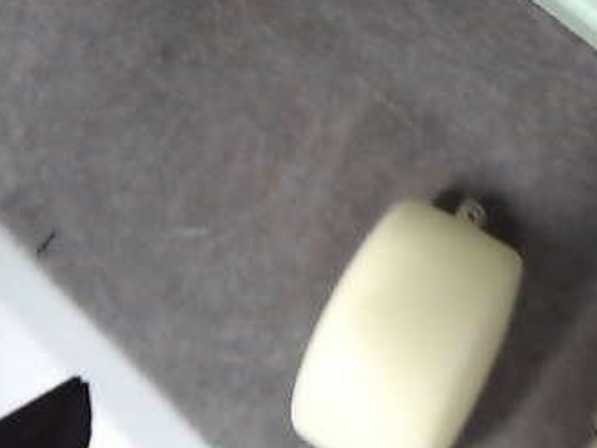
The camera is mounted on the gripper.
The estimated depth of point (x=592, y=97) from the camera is 18.6 centimetres.
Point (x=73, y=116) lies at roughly 24.3 centimetres from the camera.
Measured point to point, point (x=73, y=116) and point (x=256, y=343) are 8.6 centimetres apart.
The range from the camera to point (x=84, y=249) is 24.3 centimetres.
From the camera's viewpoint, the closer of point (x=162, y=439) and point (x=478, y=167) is point (x=478, y=167).
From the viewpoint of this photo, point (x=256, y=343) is 22.2 centimetres away.
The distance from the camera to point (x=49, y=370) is 24.8 centimetres.
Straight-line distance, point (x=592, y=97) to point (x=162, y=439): 14.7 centimetres.
